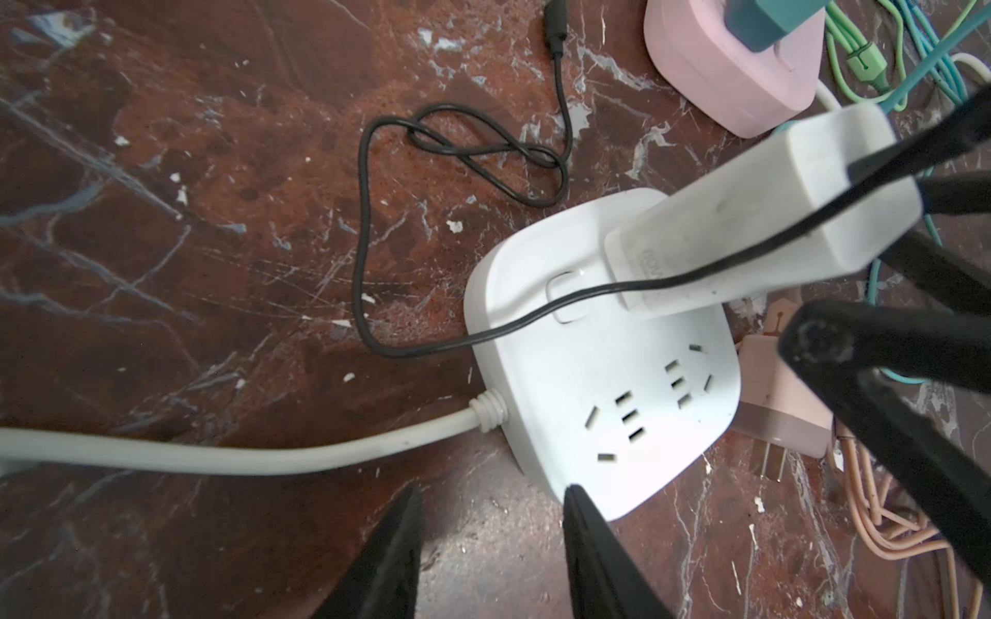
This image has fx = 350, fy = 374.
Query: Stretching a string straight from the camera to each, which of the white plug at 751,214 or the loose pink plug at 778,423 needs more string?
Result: the loose pink plug
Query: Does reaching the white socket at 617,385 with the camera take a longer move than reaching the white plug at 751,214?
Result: yes
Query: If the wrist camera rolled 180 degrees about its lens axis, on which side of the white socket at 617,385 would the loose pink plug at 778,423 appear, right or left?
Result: left
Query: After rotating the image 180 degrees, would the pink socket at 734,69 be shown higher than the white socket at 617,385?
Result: no
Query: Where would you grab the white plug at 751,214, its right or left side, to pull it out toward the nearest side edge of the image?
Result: right
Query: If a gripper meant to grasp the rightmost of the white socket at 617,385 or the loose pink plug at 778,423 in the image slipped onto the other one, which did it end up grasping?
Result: the white socket
